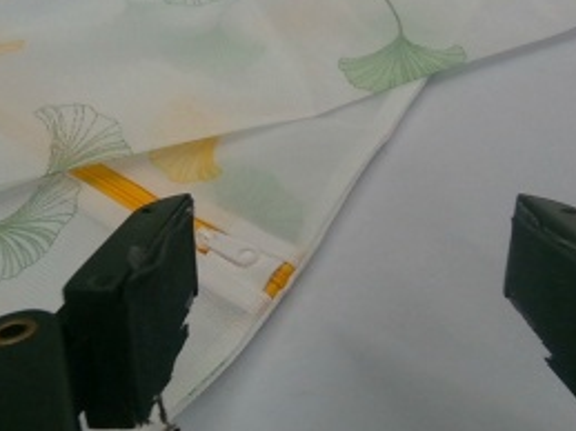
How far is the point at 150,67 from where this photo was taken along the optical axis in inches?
9.09

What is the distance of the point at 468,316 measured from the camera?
0.490 feet

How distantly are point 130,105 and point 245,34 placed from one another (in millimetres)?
69

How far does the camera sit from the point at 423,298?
15.4 centimetres

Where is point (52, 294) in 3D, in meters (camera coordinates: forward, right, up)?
(0.166, -0.078, -0.026)

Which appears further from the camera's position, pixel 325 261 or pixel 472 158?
pixel 472 158

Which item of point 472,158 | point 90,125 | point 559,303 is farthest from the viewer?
point 90,125

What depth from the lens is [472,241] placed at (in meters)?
0.165

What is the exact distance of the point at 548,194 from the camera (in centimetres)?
17.4

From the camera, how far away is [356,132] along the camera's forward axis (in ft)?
0.646

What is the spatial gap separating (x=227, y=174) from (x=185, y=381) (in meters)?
0.078

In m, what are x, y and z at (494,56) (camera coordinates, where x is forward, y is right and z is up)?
(0.218, 0.097, 0.074)

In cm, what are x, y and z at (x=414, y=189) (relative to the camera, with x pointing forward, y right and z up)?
(17.8, 4.7, 1.0)

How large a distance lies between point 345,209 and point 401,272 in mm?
31

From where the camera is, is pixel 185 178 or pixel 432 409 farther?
pixel 185 178

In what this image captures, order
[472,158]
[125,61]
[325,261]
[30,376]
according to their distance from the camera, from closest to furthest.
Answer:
[30,376] < [325,261] < [472,158] < [125,61]

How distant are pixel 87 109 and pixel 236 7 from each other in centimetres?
9.6

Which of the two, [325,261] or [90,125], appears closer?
[325,261]

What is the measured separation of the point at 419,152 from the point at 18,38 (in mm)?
211

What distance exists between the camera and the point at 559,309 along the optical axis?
8.0 cm

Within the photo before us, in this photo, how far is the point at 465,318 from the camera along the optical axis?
14.9 cm

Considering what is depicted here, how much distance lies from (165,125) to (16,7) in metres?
0.135

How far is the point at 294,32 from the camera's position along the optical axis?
0.240m
